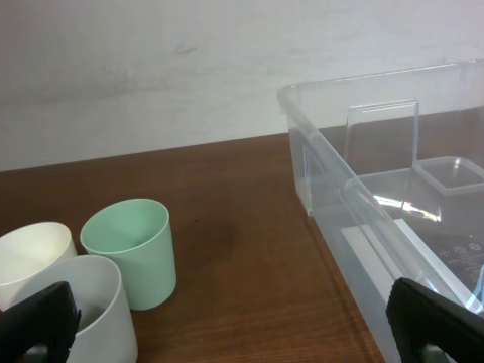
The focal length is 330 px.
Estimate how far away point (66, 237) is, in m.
0.290
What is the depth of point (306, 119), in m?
0.307
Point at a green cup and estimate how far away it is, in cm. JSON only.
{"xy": [126, 235], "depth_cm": 32.8}
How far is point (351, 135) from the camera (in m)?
0.433
